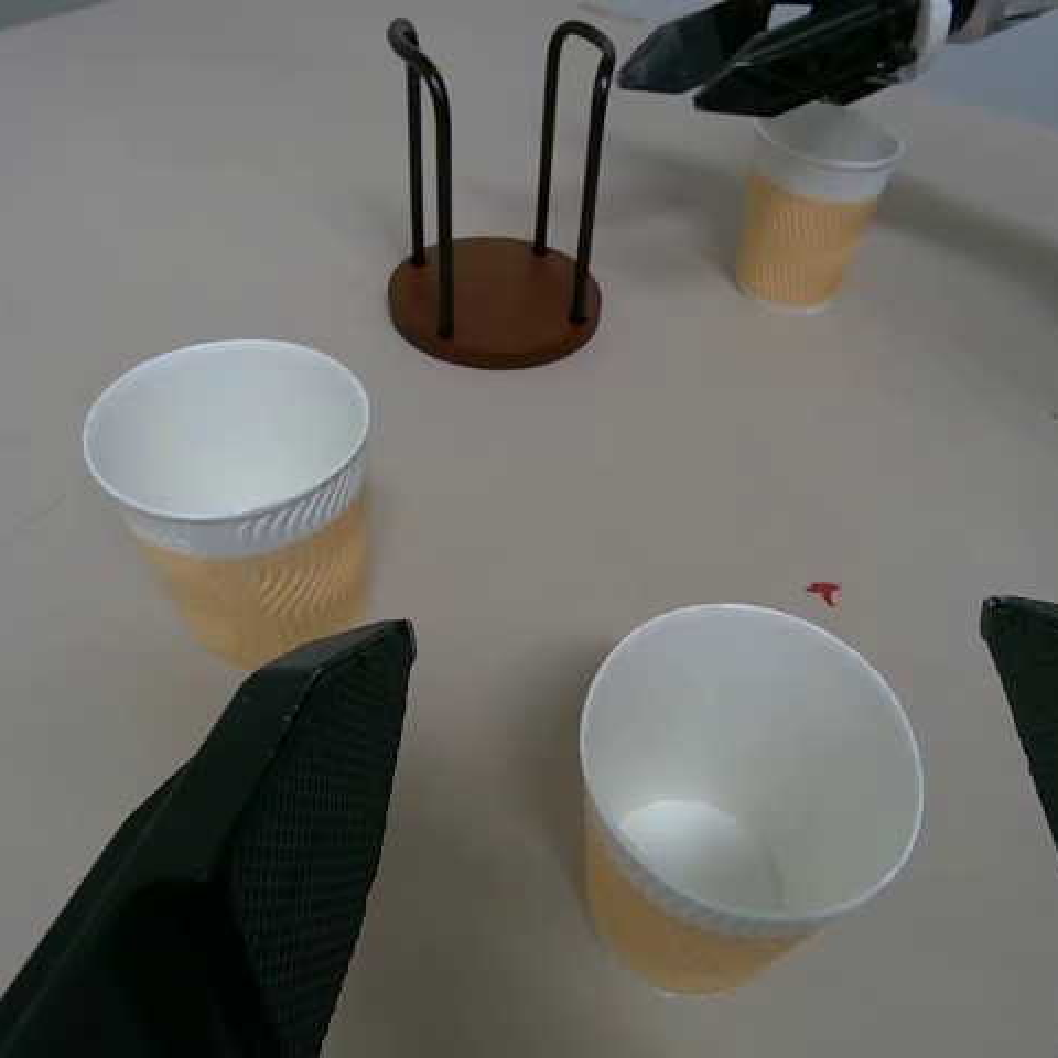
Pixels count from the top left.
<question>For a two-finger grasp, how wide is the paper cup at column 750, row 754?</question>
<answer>7.1 cm</answer>
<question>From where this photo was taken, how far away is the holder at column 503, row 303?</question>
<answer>40.4 cm</answer>
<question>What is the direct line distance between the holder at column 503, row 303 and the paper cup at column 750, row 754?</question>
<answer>25.3 cm</answer>
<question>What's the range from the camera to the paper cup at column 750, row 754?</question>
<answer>23.4 cm</answer>
